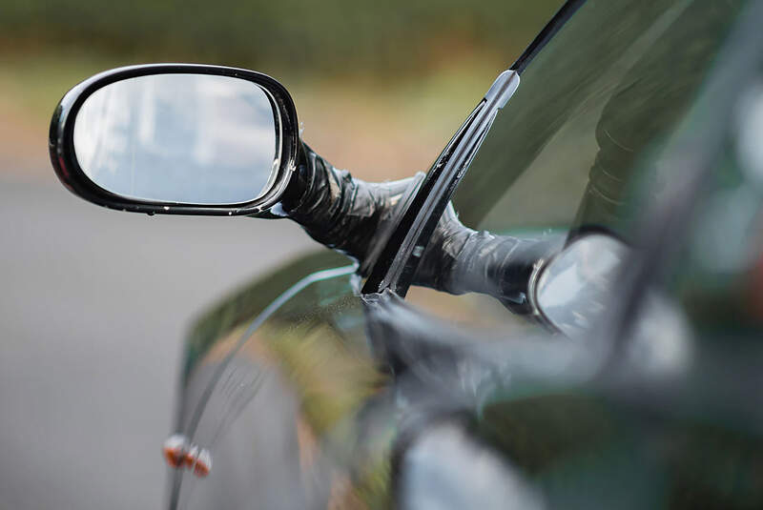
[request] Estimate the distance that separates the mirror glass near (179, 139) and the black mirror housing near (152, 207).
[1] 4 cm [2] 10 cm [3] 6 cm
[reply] [3]
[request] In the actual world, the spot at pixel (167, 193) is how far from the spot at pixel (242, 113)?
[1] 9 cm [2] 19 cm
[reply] [1]
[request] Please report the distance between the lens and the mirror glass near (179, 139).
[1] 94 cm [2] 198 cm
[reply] [1]
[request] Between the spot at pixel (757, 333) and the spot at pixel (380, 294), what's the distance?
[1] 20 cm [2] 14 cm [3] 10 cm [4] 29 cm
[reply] [4]
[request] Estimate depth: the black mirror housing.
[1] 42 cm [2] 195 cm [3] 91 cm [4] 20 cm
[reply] [3]
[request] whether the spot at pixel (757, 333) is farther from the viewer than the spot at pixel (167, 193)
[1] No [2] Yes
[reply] [1]
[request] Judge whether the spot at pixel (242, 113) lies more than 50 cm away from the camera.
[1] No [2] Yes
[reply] [2]
